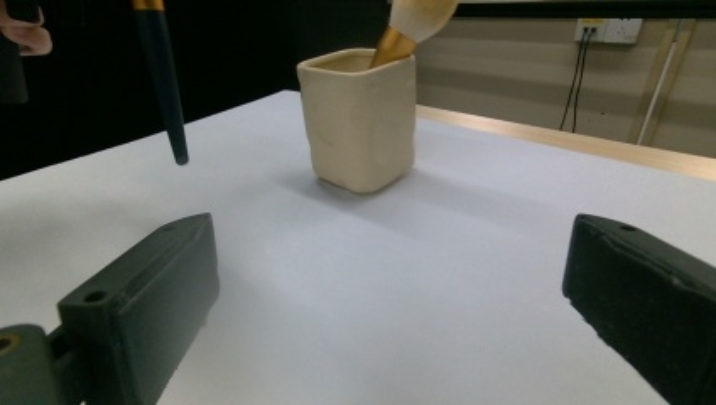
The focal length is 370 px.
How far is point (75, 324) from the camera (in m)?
0.06
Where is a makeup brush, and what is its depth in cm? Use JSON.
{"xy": [409, 29], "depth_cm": 28.1}
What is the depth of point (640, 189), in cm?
29.9
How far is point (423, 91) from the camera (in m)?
1.65
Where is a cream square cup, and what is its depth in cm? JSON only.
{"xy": [357, 97], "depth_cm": 27.4}
